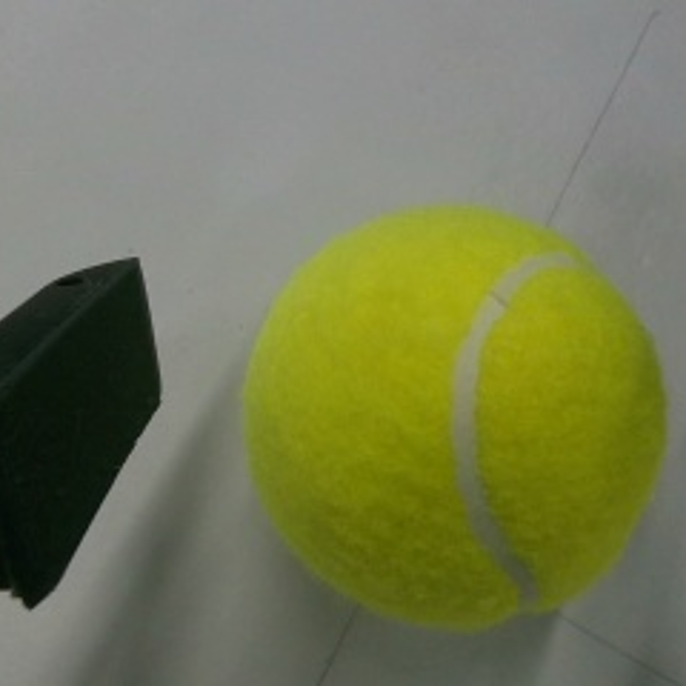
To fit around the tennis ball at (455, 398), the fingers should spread 5.8 cm.
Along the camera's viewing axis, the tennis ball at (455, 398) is 7.2 cm out.
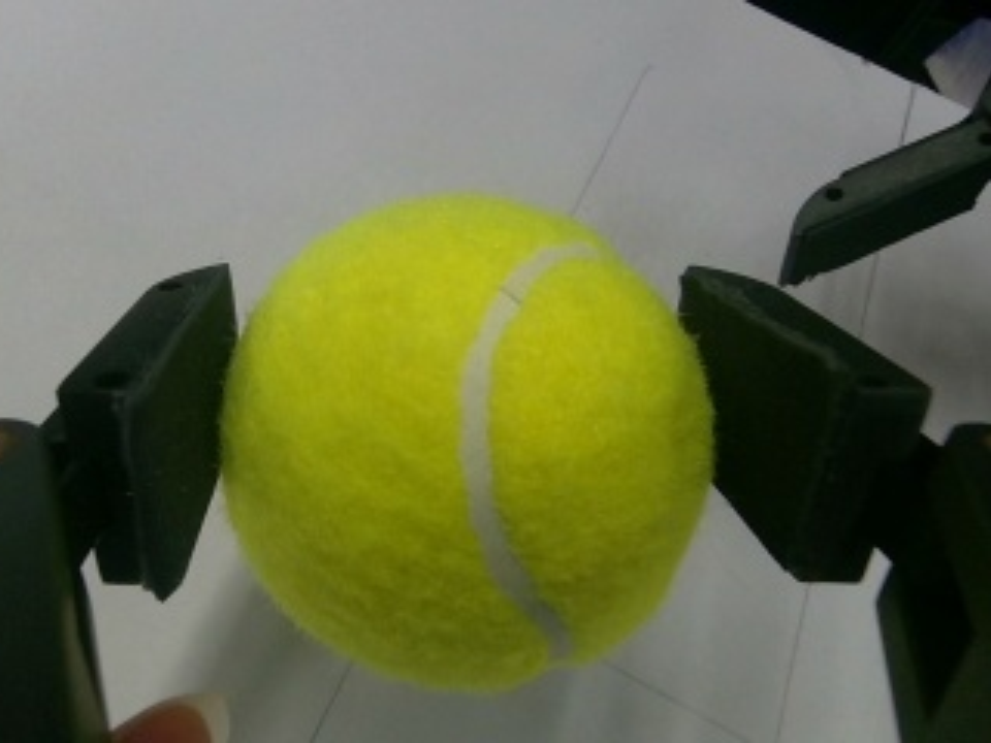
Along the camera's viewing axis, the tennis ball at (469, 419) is 5.9 cm out.
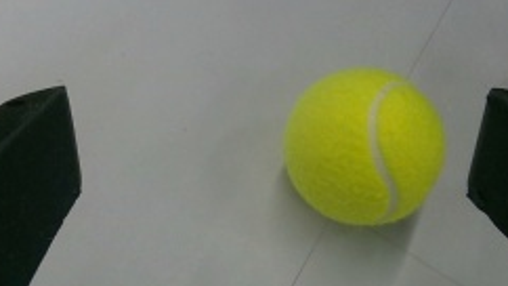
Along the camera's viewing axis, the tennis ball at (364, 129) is 16.6 cm out.
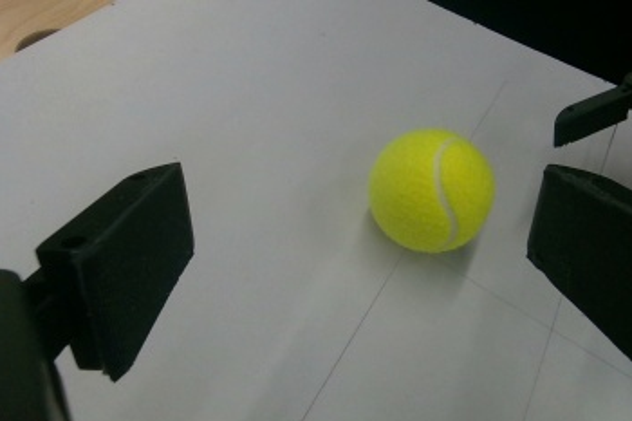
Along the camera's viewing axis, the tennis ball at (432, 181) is 18.4 cm out.
